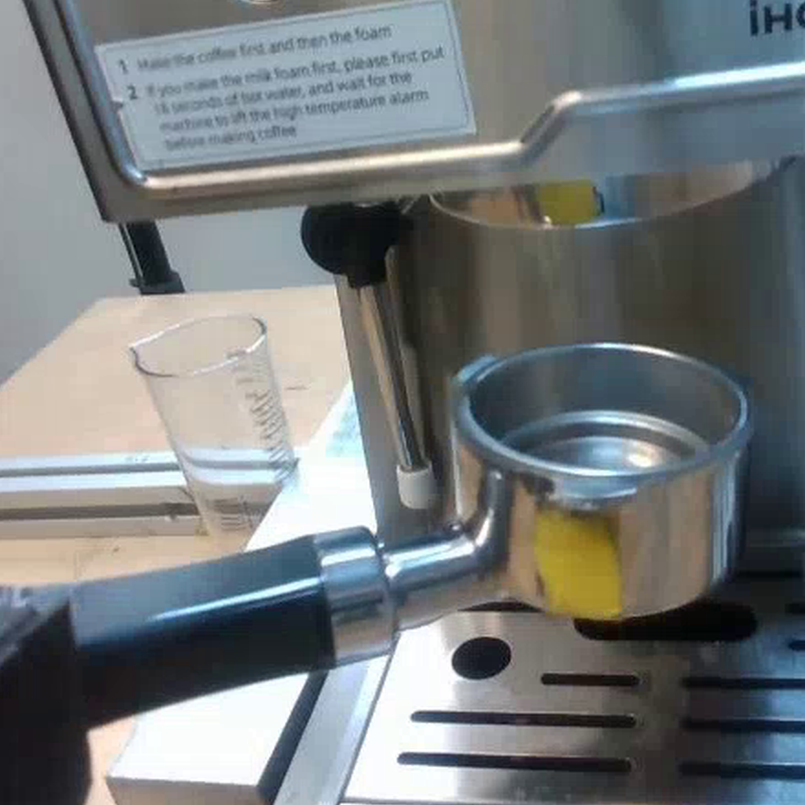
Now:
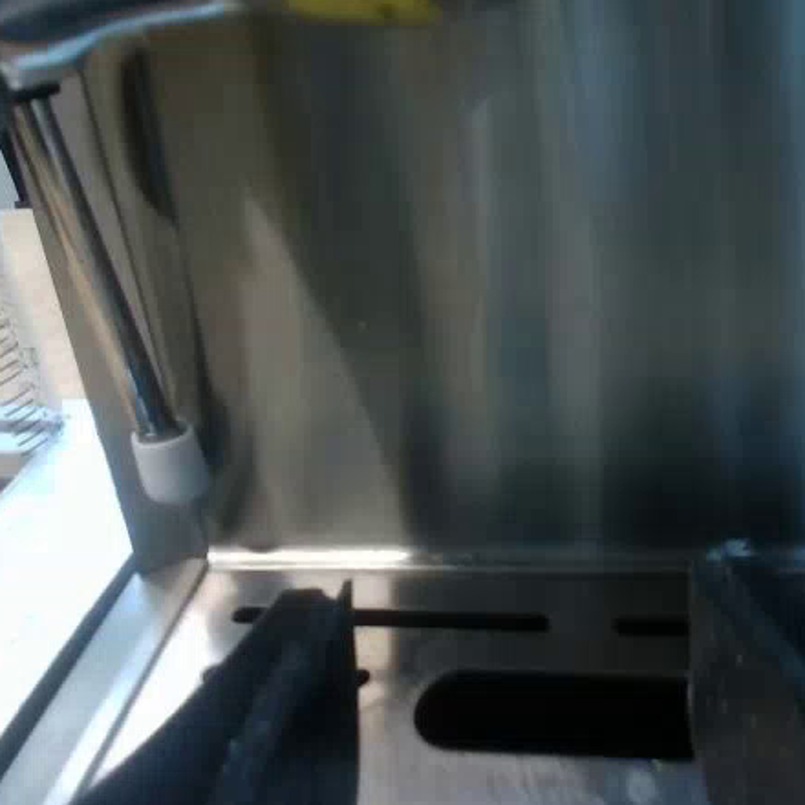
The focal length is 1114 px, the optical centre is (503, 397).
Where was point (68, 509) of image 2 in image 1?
[321, 519]
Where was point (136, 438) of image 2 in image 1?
[399, 469]
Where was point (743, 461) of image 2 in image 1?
[763, 480]
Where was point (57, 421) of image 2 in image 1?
[294, 461]
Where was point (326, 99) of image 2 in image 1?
[531, 283]
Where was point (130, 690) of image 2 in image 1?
hidden
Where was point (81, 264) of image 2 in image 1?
[382, 372]
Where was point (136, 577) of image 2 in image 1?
hidden
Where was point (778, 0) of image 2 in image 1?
[779, 238]
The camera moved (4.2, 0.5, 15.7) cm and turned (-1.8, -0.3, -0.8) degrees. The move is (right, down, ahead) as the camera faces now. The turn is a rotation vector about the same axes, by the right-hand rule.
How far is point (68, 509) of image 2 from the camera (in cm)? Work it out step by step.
Same point in image 1: (321, 519)
Lens distortion: small
Without the rotation = (321, 519) rotated by (1.8, 0.3, 0.8) degrees = (326, 481)
Disparity in x = 326 - 68 = 258 px
Pixels from centre = 326 - 503 = -177 px
Depth = (focal length × move right - pixels from centre × move ahead) / disparity = (1114 × 4.2 - (-177) × 15.7) / 258 = (4678.8 - (-2778.9)) / 258 = 7457.7 / 258 = 28.9 cm
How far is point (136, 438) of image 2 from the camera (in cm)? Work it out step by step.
Same point in image 1: (399, 469)
Lens distortion: small
Without the rotation = (399, 469) rotated by (1.8, 0.3, 0.8) degrees = (404, 432)
Disparity in x = 404 - 136 = 268 px
Pixels from centre = 404 - 503 = -99 px
Depth = (focal length × move right - pixels from centre × move ahead) / disparity = (1114 × 4.2 - (-99) × 15.7) / 268 = (4678.8 - (-1554.3)) / 268 = 6233.1 / 268 = 23.3 cm
